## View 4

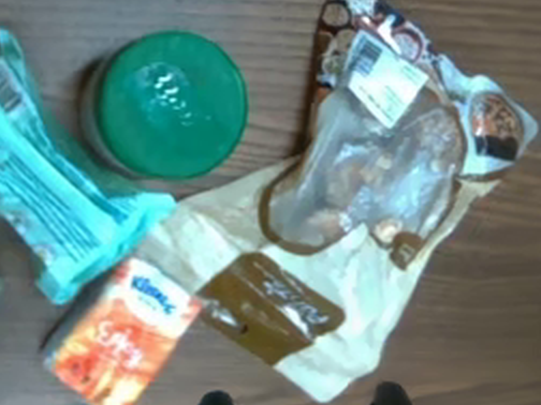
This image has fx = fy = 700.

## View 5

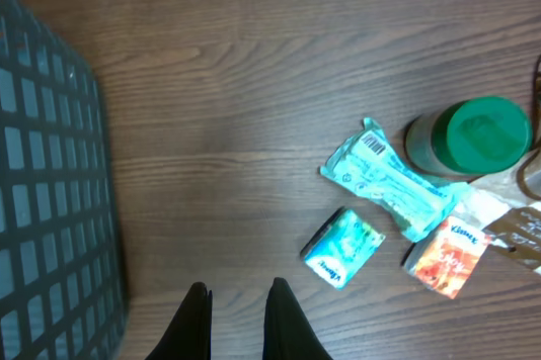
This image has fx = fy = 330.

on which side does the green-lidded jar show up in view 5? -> right
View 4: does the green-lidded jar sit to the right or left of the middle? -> left
